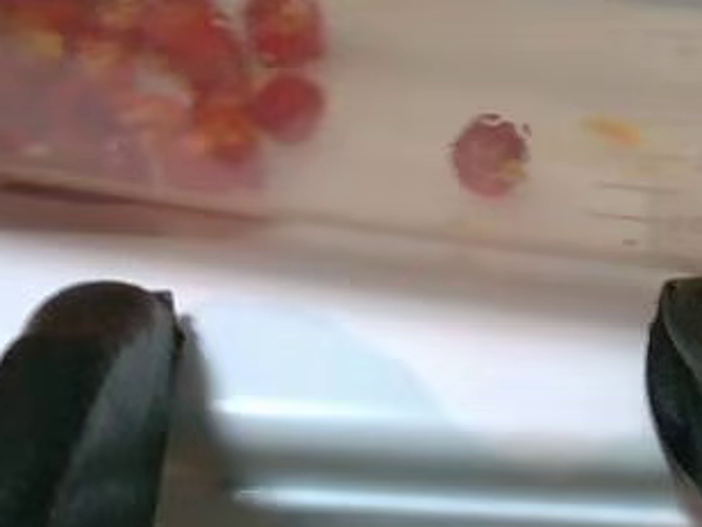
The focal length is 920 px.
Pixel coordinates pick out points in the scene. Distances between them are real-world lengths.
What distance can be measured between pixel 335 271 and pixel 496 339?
2.5 centimetres

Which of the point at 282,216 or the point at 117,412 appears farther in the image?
the point at 282,216

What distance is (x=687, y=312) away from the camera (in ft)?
0.302

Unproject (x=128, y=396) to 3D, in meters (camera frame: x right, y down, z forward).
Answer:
(-0.020, 0.012, 0.081)

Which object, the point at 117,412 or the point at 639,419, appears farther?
the point at 639,419

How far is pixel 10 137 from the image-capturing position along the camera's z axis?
0.131 metres

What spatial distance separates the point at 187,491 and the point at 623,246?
6.4 centimetres

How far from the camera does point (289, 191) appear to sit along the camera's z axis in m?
0.128

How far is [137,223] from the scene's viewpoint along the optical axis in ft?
0.448

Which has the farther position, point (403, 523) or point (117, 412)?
point (403, 523)

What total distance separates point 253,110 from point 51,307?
4.1 centimetres

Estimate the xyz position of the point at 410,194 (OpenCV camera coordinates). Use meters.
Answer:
(0.008, -0.009, 0.123)

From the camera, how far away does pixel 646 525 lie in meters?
0.103

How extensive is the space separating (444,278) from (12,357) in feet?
0.206

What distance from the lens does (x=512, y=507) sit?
0.347 feet

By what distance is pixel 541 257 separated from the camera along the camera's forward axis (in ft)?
0.408

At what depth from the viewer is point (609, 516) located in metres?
0.103

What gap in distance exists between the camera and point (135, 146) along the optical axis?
0.125 m

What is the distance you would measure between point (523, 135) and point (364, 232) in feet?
0.097

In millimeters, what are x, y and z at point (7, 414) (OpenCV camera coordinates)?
(-26, 11, 69)
